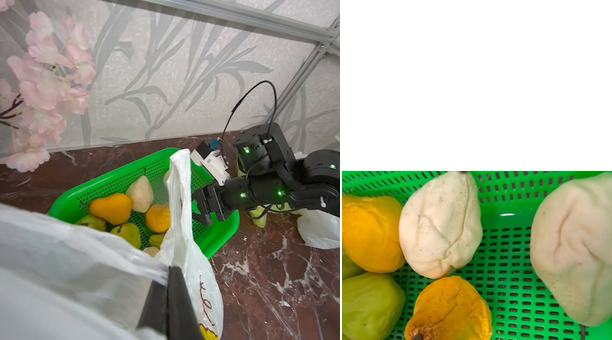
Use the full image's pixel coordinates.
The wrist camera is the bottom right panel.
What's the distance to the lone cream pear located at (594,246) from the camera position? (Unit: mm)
110
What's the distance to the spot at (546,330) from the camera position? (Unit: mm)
162
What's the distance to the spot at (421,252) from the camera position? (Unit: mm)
149
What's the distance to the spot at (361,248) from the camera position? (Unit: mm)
165
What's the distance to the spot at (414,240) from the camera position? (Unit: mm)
150
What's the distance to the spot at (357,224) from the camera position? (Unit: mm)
163
